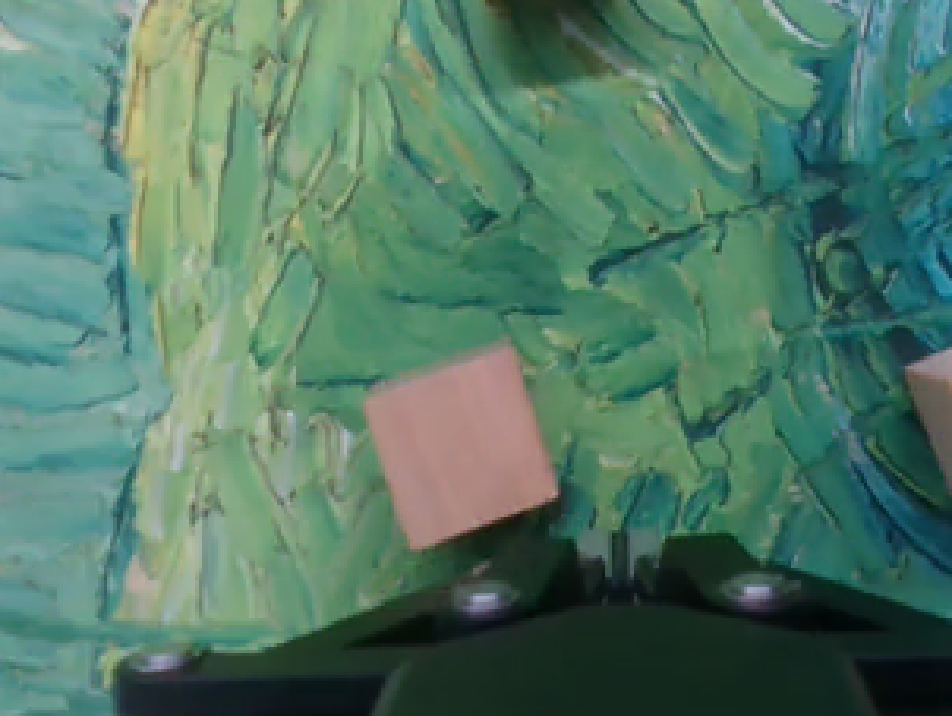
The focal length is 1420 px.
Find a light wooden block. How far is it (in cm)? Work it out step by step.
Pixel: (452, 417)
Edge pixels: (435, 369), (487, 525)
Apparent size = sqrt((487 - 435)^2 + (525 - 369)^2) = 164 px
Actual size: about 3.1 cm
Distance = focal length * actual size / apparent size = 1420 * 3.1 / 164 = 26.8 cm
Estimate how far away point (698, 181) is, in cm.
30.7
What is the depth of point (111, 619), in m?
0.291
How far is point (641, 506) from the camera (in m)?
0.304
